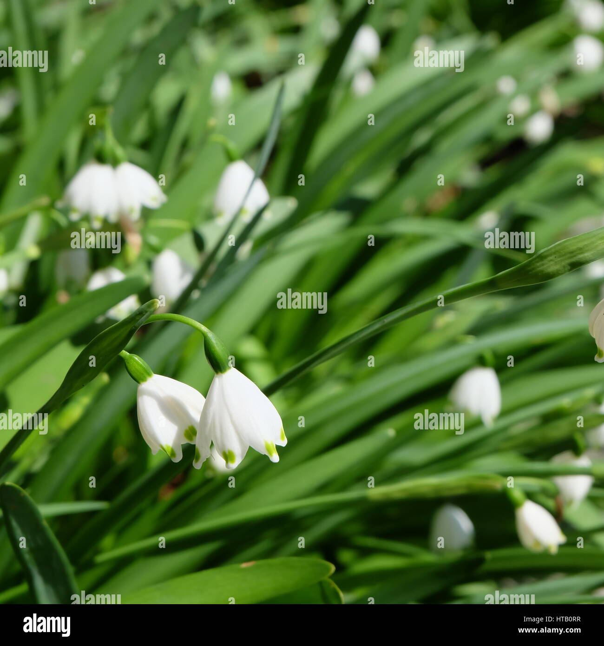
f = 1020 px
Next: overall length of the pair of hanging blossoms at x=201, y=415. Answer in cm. Maybe 4.0 cm.
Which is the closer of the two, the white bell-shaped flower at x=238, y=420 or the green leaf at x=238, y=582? It looks like the white bell-shaped flower is nearer.
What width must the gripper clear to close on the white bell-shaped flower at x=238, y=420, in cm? The white bell-shaped flower at x=238, y=420: about 2.1 cm.
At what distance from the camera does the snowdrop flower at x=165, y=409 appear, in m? Roughly 0.221 m.
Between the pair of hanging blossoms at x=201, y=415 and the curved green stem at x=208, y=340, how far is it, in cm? About 1.7 cm, straight-line.
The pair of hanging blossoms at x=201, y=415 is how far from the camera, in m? 0.216 m or so.
